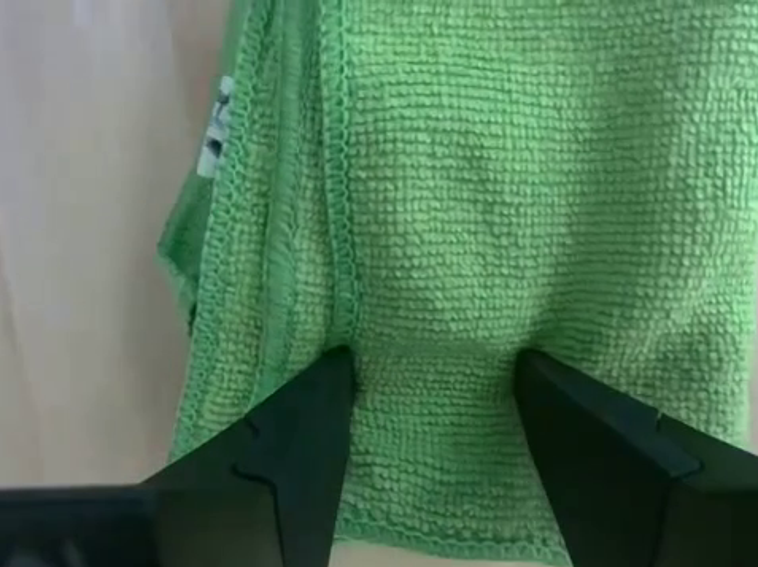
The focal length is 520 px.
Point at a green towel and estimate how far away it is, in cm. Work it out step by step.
Position in the image: (490, 183)
Edge pixels: (178, 281), (754, 281)
Size in the image = 754 − 178 = 576 px
Physical size ≈ 10.9 cm
Depth = focal length × physical size ÷ size in the image = 520 × 10.9 ÷ 576 = 9.8 cm
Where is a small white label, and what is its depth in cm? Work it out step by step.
Position in the image: (218, 127)
Edge pixels: (205, 177), (231, 80)
Size in the image = √((231 − 205)² + (177 − 80)²) = 100 px
Physical size ≈ 1.8 cm
Depth = focal length × physical size ÷ size in the image = 520 × 1.8 ÷ 100 = 9.4 cm
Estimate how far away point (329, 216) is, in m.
0.092
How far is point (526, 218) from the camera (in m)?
0.097
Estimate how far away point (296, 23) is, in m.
0.090
